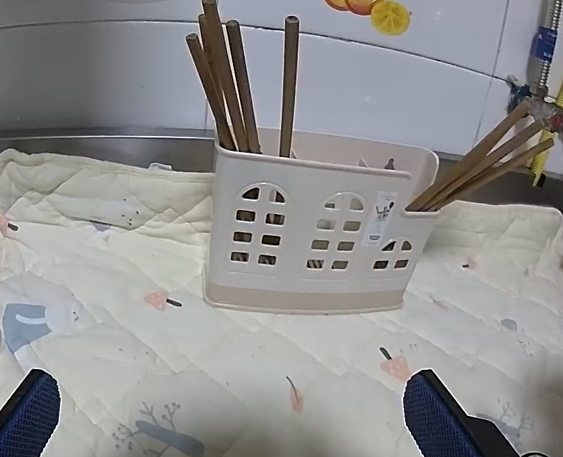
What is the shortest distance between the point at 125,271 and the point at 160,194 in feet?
0.255

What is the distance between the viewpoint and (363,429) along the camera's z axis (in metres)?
0.275

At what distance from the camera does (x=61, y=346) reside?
0.283 metres

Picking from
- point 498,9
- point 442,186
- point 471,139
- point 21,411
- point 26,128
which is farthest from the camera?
point 471,139

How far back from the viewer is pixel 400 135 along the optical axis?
47.2 centimetres

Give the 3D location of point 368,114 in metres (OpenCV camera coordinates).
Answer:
(0.096, -0.123, 0.450)

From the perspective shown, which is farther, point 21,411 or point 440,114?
point 440,114

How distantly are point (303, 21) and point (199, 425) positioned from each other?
36.2 centimetres

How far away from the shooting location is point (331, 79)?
42.1 centimetres

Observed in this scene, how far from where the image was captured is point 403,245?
14.36 inches

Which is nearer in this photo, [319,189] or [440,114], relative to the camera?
[319,189]

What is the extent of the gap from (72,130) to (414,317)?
14.78 inches

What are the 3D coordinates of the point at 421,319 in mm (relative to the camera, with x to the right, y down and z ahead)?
(136, 86, 393)

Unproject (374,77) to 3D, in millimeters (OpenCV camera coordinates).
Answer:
(101, -159, 430)

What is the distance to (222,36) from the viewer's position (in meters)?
0.219

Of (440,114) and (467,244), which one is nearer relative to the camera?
(440,114)

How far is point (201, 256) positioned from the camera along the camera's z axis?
40.8 centimetres

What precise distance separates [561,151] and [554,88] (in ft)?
0.344

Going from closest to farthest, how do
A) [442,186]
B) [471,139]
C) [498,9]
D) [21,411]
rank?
[21,411]
[442,186]
[498,9]
[471,139]

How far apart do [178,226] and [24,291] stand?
0.159 meters

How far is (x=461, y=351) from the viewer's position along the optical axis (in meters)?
0.361

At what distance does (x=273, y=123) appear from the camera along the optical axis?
17.02 inches

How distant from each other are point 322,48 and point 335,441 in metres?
0.350
